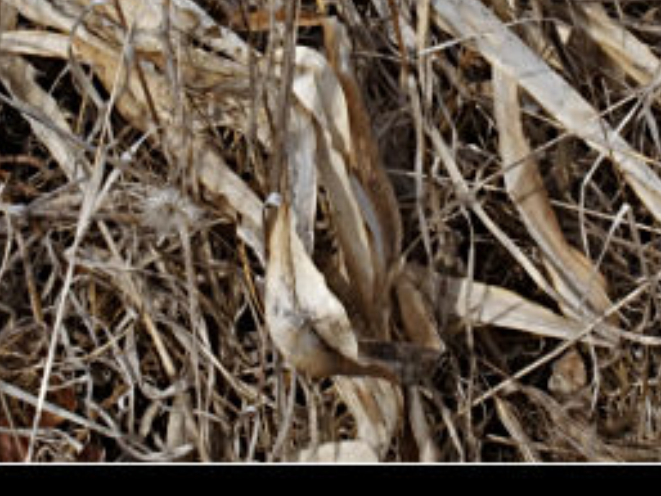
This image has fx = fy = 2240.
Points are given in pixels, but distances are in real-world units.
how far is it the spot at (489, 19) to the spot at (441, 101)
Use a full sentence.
The real-world distance between the spot at (489, 19) and the spot at (441, 101) is approximately 2.5 cm.
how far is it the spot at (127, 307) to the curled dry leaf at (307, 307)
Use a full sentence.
The real-world distance between the spot at (127, 307) and the curled dry leaf at (307, 307) is approximately 6.8 cm.
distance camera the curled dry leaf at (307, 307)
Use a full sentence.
The curled dry leaf at (307, 307) is at a depth of 54.4 cm.
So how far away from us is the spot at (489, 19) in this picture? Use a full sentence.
The image puts the spot at (489, 19) at a depth of 58.5 cm.
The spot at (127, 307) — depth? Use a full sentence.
From the viewpoint of this photo, the spot at (127, 307) is 59.2 cm away.
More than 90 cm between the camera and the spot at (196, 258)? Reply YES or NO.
NO
